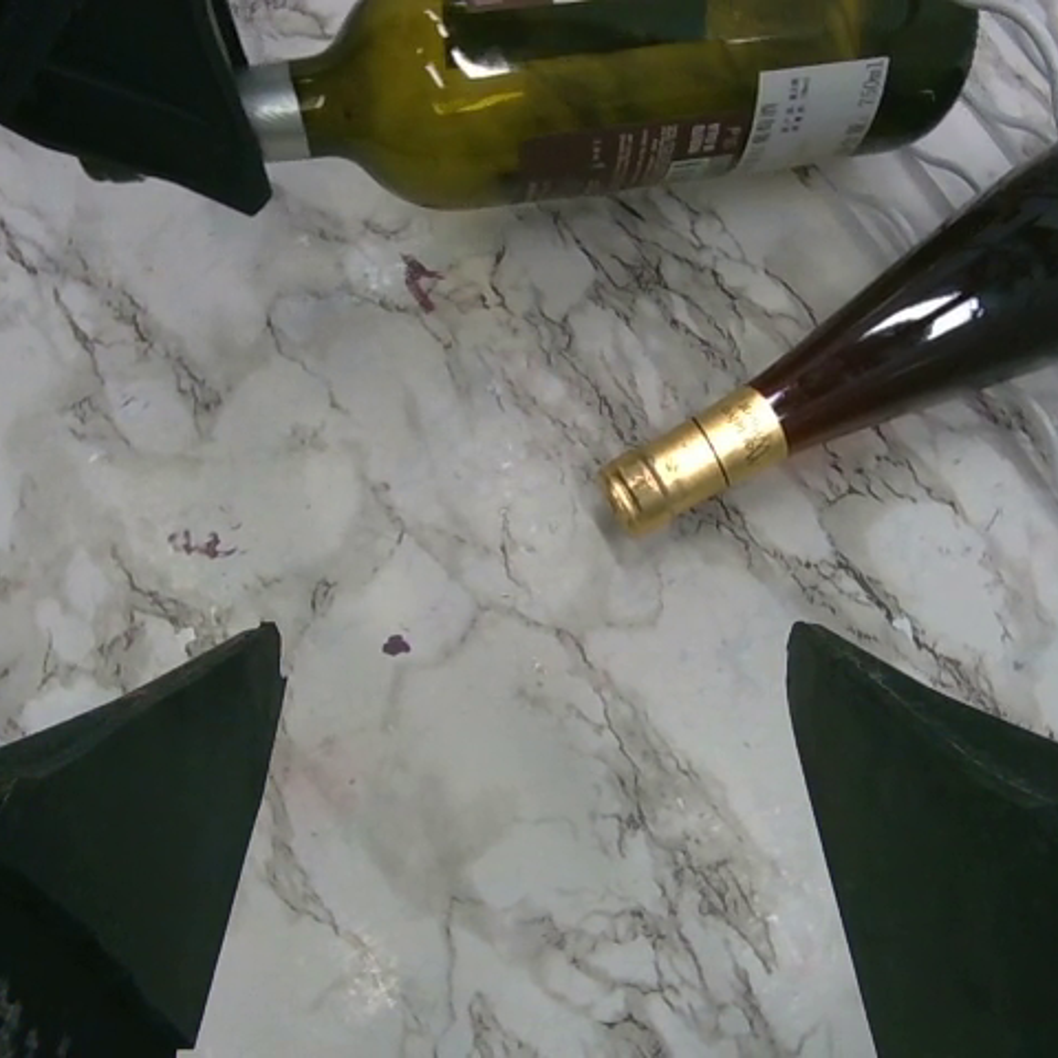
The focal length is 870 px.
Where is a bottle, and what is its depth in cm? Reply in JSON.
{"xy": [466, 104], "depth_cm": 26.0}
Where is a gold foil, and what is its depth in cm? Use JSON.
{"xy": [677, 472], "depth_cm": 29.4}
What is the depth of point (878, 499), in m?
0.33
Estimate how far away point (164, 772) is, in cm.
10.6
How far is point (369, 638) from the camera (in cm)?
31.4
